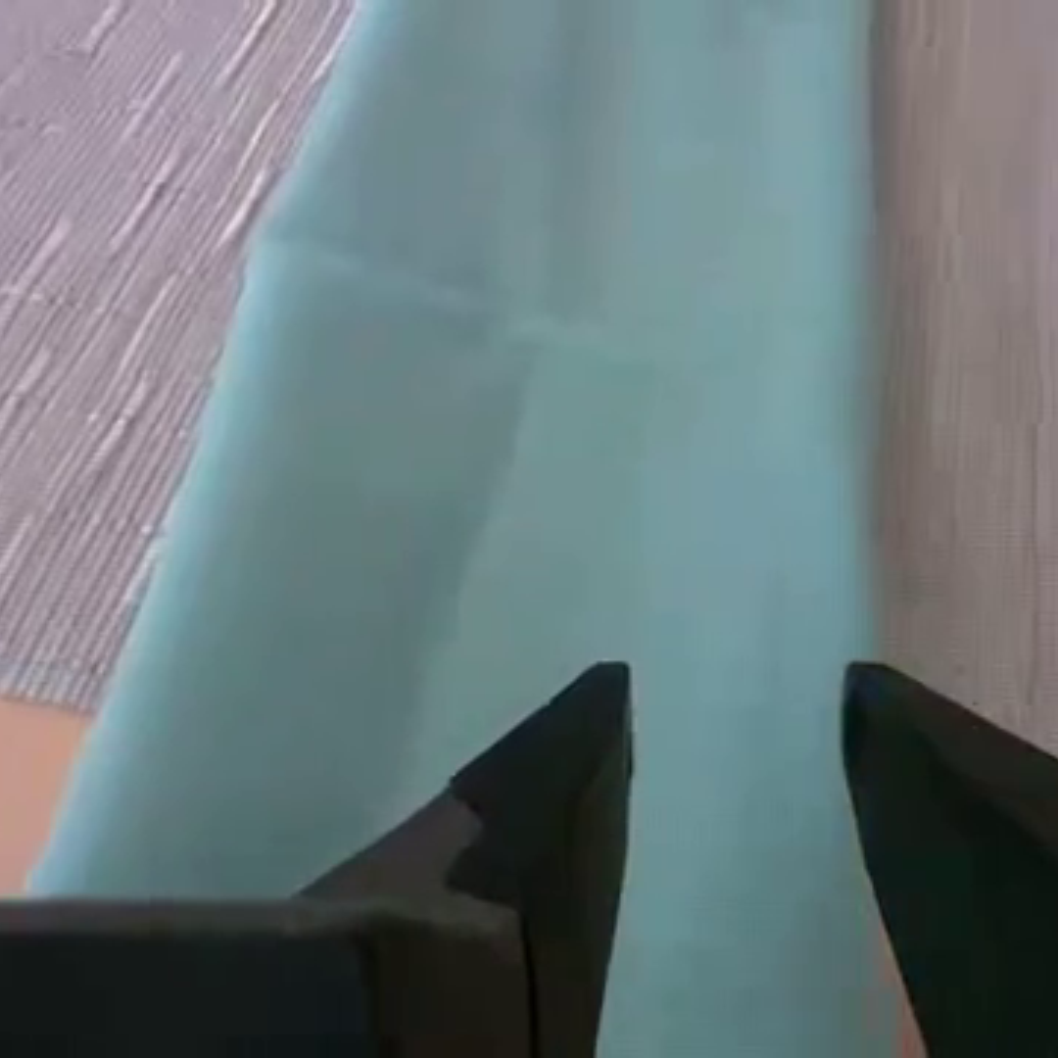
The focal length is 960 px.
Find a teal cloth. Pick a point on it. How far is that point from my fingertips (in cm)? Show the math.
Where the fingertips would meet: pixel (739, 706), depth ≈ 11.0 cm
Teal cloth: pixel (530, 471), depth ≈ 18.1 cm
Ahead = object depth - fingertip depth = 18.1 - 11.0 = 7.1 cm
Right of the fingertips ≈ -3.3 cm
Down from the fingertips ≈ -3.2 cm
Total distance = √(ahead² + right² + down²) = √(7.1² + (-3.3)² + (-3.2)²) = 8.5 cm
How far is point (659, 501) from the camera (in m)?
0.18
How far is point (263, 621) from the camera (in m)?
0.16
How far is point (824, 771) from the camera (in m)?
0.16
